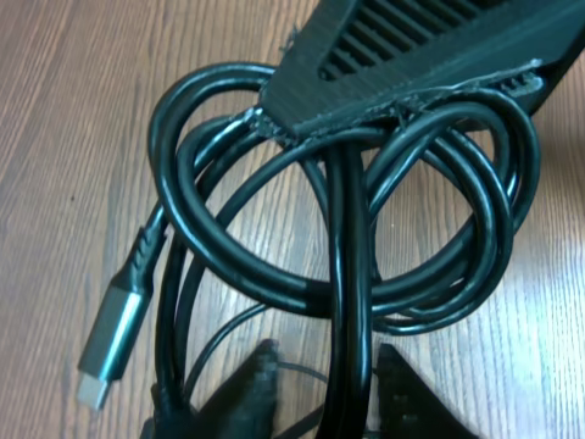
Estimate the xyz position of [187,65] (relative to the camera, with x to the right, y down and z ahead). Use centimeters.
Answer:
(-10.4, -15.4, 40.7)

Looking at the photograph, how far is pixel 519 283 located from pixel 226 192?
274 mm

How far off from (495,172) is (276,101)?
6.0 cm

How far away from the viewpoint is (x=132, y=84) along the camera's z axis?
0.405m

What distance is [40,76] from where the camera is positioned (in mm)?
414

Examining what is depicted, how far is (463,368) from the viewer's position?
315 mm

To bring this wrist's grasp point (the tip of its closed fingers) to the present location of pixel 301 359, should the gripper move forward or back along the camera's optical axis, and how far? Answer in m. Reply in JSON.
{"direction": "forward", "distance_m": 0.233}

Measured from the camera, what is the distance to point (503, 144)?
0.106 meters

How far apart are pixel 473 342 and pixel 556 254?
0.112 metres

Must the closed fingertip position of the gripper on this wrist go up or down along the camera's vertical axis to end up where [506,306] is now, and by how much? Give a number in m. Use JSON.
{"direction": "down", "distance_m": 0.042}

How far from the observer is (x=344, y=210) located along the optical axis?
91 mm

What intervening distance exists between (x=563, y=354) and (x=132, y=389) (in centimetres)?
35.9

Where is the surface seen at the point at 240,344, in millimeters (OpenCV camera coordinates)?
(-42, 104, 334)

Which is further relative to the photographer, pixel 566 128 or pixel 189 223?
pixel 566 128

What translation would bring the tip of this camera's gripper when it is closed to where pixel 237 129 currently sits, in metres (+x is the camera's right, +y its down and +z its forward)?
(-0.022, -0.056, 0.004)

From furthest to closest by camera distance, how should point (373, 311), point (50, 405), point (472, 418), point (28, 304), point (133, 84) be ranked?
1. point (133, 84)
2. point (28, 304)
3. point (50, 405)
4. point (472, 418)
5. point (373, 311)

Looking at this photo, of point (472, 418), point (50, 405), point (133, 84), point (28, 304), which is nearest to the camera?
point (472, 418)

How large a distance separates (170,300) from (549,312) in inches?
13.26

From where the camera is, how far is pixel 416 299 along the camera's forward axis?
0.096 m

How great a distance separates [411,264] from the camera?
0.341 meters

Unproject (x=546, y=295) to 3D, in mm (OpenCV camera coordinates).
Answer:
(222, 67, 325)

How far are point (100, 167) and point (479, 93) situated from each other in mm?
364

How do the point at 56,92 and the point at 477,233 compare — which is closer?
the point at 477,233

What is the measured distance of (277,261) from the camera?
1.148 ft

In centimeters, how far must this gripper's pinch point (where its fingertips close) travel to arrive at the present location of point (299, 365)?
24.7

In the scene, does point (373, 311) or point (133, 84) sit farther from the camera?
point (133, 84)

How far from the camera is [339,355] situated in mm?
84
